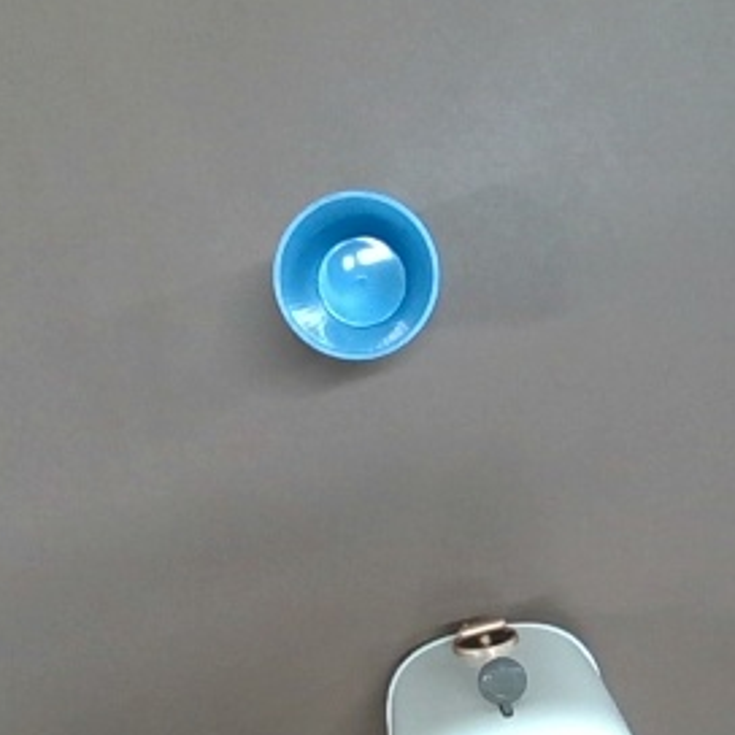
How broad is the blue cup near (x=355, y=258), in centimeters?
8.8cm wide.
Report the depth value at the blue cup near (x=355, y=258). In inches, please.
I'd estimate 23.3in.
